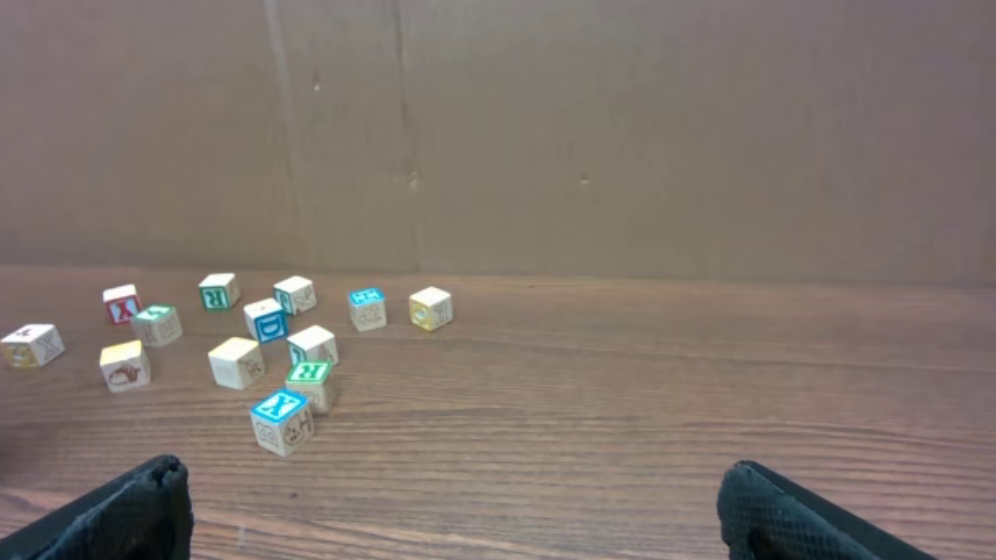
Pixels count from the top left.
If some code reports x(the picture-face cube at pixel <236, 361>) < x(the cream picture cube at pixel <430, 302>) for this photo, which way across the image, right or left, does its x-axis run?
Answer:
right
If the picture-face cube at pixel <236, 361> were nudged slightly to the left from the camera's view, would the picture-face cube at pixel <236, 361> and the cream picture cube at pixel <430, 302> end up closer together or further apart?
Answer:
further apart
